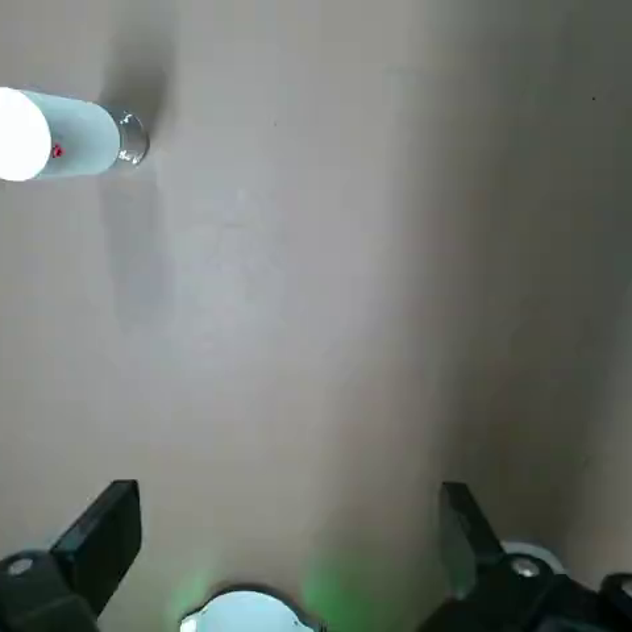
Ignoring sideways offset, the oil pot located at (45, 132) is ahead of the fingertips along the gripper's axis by 0.196 metres.
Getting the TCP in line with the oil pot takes 0.177 metres left and 0.153 metres up.
